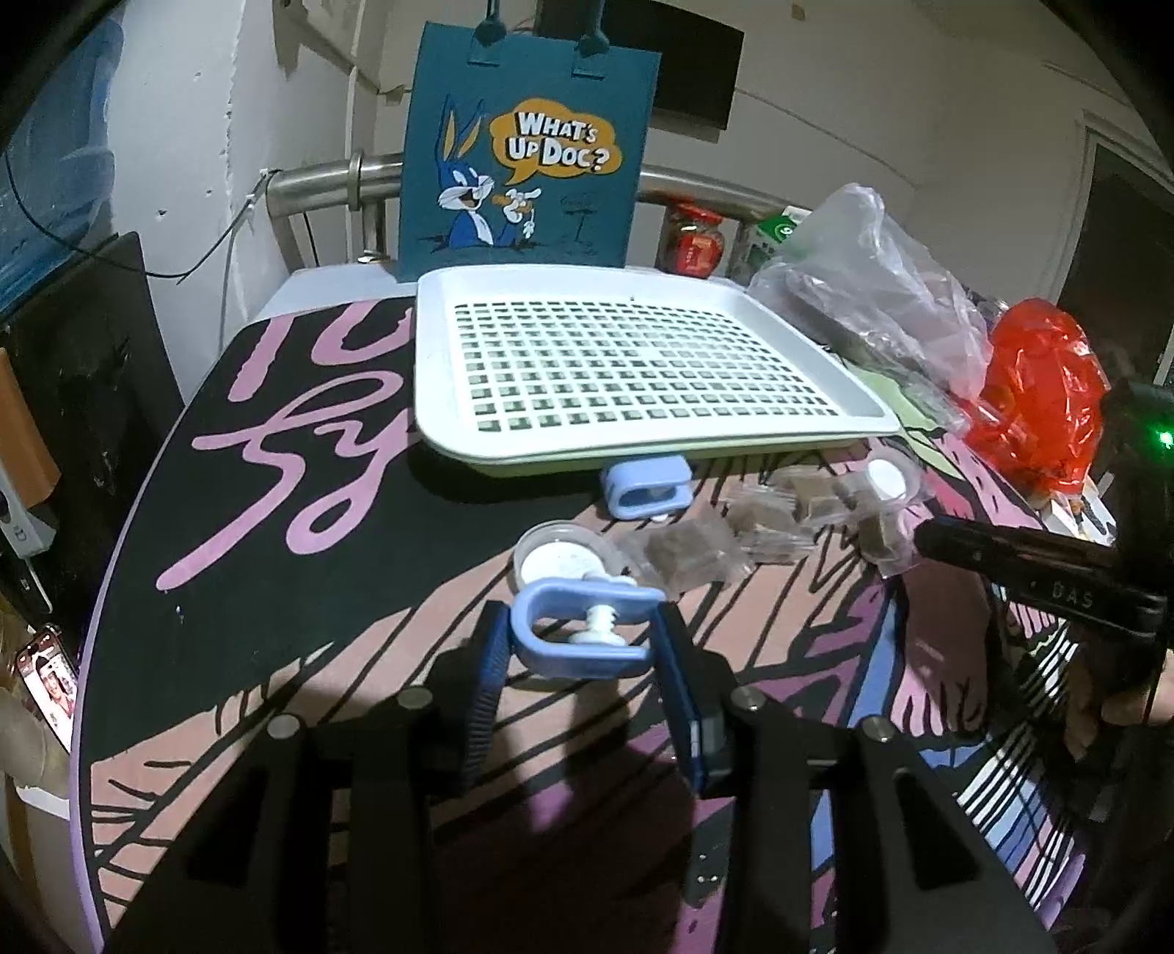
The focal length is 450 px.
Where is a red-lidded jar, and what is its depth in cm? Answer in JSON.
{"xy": [690, 240], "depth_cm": 51.5}
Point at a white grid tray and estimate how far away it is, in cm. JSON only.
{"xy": [536, 362], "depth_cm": 27.8}
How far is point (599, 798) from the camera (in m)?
0.117
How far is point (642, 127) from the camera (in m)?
0.368
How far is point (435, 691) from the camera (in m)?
0.081
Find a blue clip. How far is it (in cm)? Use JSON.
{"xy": [642, 488], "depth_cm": 19.2}
